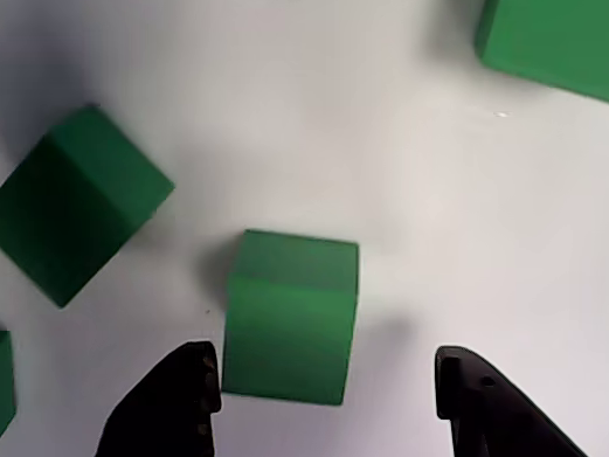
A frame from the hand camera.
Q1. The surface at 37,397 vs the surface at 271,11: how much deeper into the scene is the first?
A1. ~33 mm

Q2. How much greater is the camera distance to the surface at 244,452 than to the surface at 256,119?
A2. ~25 mm

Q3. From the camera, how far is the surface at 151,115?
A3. ~107 mm

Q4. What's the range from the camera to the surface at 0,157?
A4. ~112 mm

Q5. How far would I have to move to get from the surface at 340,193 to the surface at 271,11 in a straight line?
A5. ~33 mm

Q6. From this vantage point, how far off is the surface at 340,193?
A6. ~109 mm

